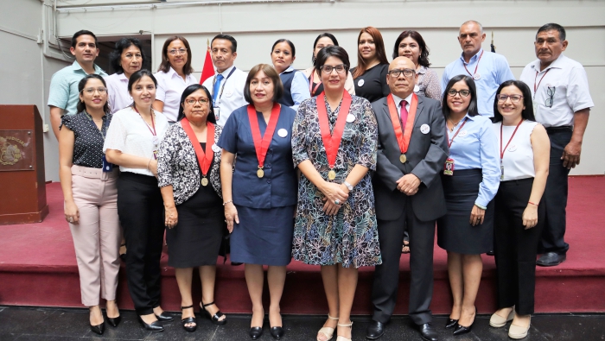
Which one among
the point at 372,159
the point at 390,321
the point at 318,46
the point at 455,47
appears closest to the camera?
the point at 372,159

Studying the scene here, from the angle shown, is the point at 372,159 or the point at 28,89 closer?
the point at 372,159

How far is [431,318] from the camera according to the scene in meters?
2.71

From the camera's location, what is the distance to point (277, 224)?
2488 mm

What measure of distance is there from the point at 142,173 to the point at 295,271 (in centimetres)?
124

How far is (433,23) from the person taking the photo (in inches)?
257

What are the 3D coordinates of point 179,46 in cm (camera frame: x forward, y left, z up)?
(328, 98, 99)

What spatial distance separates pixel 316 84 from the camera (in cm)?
305

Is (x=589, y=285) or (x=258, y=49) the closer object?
(x=589, y=285)

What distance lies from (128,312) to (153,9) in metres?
5.50

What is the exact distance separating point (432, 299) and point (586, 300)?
42.7 inches

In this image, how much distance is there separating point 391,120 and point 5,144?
4.10 meters

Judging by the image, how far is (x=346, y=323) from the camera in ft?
8.30

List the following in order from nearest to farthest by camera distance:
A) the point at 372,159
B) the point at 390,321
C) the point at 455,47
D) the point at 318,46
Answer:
the point at 372,159
the point at 390,321
the point at 318,46
the point at 455,47

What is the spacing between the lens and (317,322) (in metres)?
2.84

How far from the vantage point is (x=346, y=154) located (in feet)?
7.72

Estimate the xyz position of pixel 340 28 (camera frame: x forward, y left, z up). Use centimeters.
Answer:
(661, -60, 227)

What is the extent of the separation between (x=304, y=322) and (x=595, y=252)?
2.31 meters

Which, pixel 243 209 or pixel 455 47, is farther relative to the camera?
pixel 455 47

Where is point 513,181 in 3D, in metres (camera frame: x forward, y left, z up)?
(2.58, -1.32, -0.07)

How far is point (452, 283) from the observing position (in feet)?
9.01

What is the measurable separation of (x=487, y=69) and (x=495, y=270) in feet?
5.12

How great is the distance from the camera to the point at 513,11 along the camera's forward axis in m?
6.47
